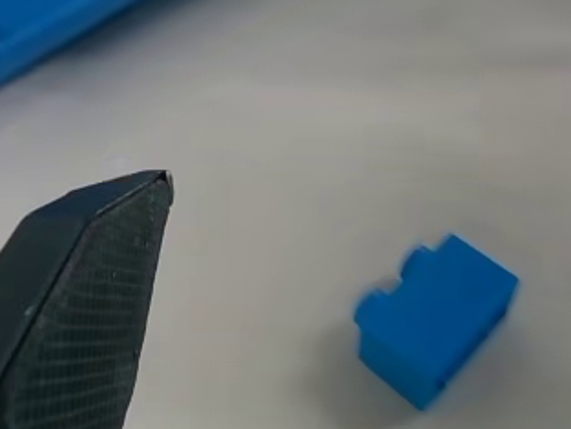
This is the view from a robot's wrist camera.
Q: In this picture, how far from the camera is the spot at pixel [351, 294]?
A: ~16.5 centimetres
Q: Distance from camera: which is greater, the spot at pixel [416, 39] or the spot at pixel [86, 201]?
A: The spot at pixel [416, 39]
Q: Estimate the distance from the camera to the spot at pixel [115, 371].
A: ~8.4 centimetres
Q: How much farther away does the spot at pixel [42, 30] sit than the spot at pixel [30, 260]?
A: ~11.5 centimetres
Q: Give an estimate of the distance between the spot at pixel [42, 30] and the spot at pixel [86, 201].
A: ~12.0 centimetres
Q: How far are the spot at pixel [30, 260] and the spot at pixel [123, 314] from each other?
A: ~1.6 centimetres
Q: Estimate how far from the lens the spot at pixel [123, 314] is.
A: ~8.6 centimetres
